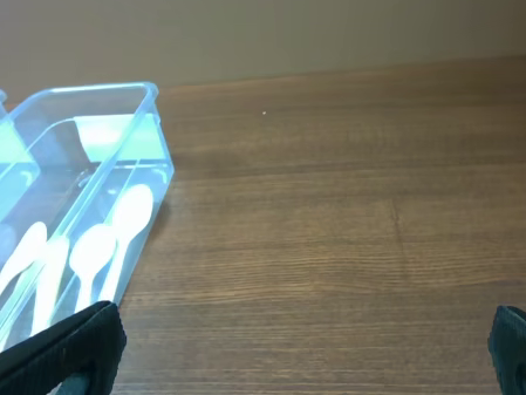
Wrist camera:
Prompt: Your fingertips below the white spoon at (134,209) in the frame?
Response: Yes

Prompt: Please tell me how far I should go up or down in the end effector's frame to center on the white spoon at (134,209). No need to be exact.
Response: Down: 10 cm

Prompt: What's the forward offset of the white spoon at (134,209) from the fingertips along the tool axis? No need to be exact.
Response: 24 cm

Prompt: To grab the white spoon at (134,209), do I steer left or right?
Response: Left

